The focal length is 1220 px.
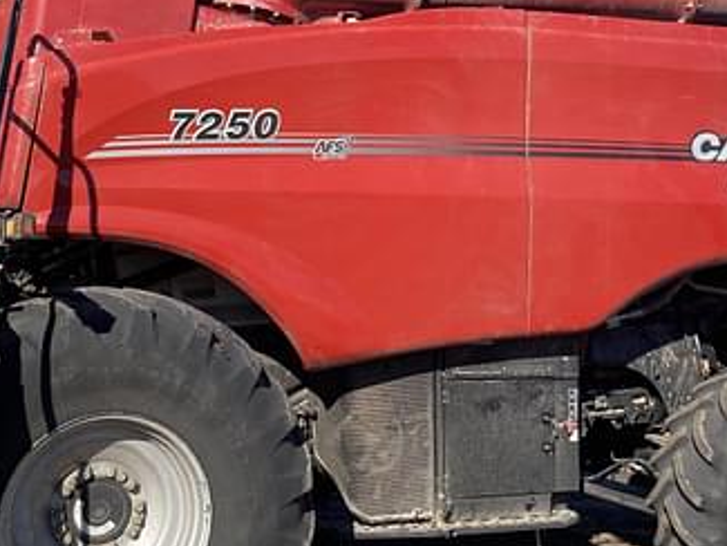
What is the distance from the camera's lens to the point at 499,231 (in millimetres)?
4738

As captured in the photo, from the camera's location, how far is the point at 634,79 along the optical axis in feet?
16.5

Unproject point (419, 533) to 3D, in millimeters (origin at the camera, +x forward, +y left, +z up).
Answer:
(4763, -213, -1002)

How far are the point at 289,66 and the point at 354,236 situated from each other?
26.7 inches

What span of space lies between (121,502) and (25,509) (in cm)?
33

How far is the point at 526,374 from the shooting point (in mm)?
4960

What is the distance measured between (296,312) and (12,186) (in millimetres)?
1115

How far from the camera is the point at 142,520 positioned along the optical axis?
421 centimetres

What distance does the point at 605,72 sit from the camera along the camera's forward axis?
4984 millimetres

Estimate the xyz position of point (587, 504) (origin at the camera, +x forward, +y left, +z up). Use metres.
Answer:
(8.13, -1.46, -1.51)

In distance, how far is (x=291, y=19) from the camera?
483 cm

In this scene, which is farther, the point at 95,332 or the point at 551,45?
the point at 551,45

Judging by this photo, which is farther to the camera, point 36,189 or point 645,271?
point 645,271

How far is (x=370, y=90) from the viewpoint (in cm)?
460

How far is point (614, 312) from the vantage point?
4956mm

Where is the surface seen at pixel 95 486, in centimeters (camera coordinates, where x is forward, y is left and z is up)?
(415, 92, -73)

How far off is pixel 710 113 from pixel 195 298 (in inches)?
90.5

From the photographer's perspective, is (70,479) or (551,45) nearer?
(70,479)

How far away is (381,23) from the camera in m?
4.65

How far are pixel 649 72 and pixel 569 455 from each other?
1610 mm

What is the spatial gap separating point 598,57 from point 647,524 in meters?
3.63
